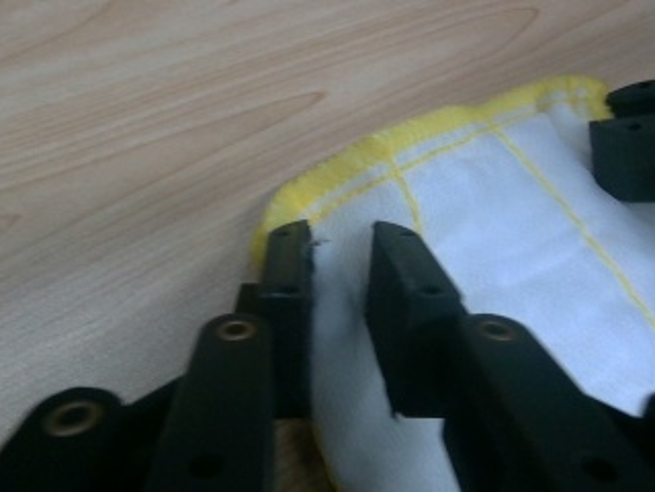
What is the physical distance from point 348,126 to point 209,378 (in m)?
0.096

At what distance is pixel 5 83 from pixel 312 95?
0.089m

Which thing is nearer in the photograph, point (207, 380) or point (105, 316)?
point (207, 380)

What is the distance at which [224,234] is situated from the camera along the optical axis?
114 millimetres

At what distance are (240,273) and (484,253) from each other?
0.059 m

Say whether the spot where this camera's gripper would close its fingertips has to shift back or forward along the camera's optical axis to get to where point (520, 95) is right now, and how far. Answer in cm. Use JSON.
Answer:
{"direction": "forward", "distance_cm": 2.6}

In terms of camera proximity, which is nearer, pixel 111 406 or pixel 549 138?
pixel 111 406

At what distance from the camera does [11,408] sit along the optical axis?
0.293ft

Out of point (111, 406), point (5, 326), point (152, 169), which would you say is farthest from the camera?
point (152, 169)

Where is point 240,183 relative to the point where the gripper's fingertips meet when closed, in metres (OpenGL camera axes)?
(-0.026, 0.025, -0.007)

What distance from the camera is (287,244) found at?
0.090 meters

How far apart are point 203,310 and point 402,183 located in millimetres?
57

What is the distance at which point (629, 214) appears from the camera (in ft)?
0.398

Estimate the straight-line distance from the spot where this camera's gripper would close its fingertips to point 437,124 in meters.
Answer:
0.050

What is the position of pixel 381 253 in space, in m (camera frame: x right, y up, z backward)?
(0.011, -0.001, -0.089)

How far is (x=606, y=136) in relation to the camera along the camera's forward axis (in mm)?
125

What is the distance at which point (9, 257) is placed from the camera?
0.333 feet

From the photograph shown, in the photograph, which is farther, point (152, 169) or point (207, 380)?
point (152, 169)

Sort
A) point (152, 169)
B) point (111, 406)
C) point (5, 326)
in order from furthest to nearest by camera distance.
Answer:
point (152, 169)
point (5, 326)
point (111, 406)

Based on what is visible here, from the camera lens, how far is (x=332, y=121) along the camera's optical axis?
0.442 ft

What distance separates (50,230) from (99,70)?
0.053 m

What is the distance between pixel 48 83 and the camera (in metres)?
0.122

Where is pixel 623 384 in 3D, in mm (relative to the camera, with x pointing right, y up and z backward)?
(64, -30, -99)

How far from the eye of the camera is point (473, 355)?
2.56 inches

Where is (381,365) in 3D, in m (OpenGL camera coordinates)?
(0.010, -0.022, -0.084)

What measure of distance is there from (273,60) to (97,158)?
2.45 inches

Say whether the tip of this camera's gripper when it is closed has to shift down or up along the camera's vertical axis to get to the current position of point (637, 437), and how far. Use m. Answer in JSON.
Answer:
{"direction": "down", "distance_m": 0.017}
